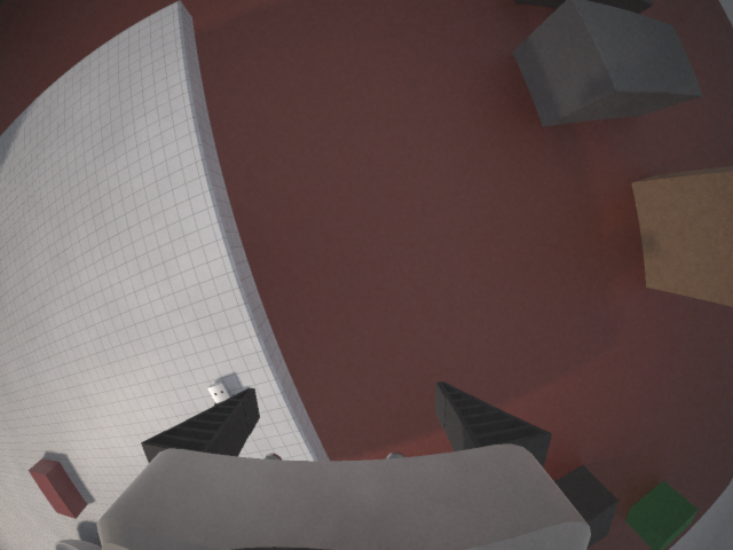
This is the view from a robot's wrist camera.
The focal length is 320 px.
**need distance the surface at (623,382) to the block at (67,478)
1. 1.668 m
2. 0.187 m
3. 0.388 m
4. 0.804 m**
1.

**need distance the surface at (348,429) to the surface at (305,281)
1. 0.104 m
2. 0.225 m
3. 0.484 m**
3.

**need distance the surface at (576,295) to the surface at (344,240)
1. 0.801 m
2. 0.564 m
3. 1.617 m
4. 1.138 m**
1.

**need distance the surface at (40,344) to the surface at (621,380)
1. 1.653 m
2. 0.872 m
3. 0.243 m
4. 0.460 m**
1.

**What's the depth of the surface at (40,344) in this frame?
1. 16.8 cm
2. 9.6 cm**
1.

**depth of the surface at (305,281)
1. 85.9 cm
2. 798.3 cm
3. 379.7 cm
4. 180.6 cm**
1.

